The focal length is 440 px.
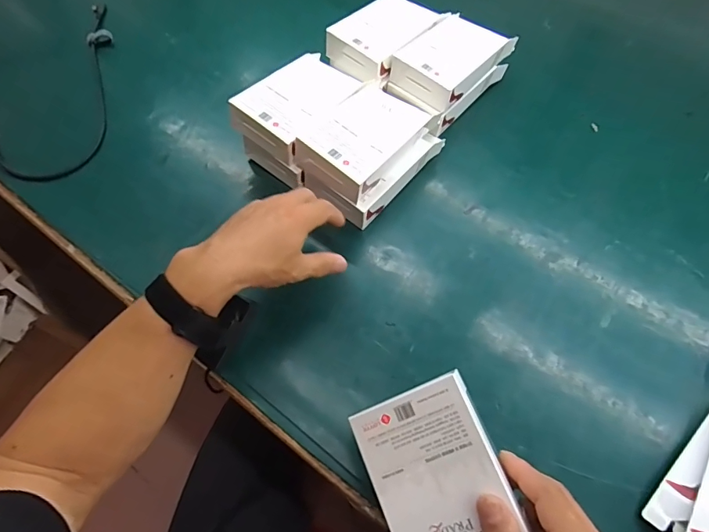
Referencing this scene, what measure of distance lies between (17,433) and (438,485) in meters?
0.31

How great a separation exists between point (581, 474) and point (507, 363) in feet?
0.38

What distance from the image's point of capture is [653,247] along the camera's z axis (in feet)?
1.71

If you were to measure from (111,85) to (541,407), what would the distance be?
71.0cm

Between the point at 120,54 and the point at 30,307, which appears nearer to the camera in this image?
the point at 120,54

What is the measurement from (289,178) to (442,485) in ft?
1.24

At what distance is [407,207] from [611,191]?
0.893 feet

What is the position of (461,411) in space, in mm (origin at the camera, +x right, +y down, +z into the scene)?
(83, 112, 337)

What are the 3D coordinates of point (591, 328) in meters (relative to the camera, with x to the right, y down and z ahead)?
(0.259, 0.069, 0.472)

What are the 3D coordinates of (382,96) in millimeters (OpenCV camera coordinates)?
(34, -209, 533)

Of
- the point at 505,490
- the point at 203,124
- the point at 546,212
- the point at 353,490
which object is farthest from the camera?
the point at 203,124

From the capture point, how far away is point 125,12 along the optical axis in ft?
2.42

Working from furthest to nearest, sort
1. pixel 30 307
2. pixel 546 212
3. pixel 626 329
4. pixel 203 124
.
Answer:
1. pixel 30 307
2. pixel 203 124
3. pixel 546 212
4. pixel 626 329

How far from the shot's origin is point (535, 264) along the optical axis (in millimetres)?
511

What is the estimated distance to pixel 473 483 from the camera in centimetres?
32.8

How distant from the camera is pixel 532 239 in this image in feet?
1.74

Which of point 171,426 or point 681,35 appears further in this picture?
point 171,426

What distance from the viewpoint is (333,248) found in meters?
0.51

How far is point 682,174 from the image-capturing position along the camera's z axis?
1.883 ft

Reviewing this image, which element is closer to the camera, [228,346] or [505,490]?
[505,490]

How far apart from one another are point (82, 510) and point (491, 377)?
36.6 cm

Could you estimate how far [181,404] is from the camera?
119.7cm

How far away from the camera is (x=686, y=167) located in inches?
23.09
